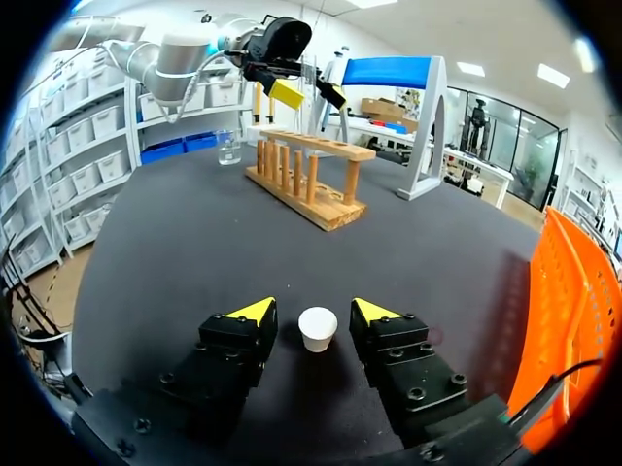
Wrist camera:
The distance between the lens and the white stopper located at (318, 329) is 10.0 centimetres.
The nearer to the camera, of the point at (368, 132) and the point at (451, 282), is the point at (451, 282).
The distance between the camera and the point at (479, 154) comes out to 211.7 centimetres.
Measured from the camera, the farther of the point at (468, 130) and the point at (150, 254) is the point at (468, 130).
As the crow flies, the white stopper located at (318, 329) to the point at (331, 270) is 7.9 centimetres.
The distance from the point at (451, 282) to the point at (150, 254) is 31.4 centimetres.
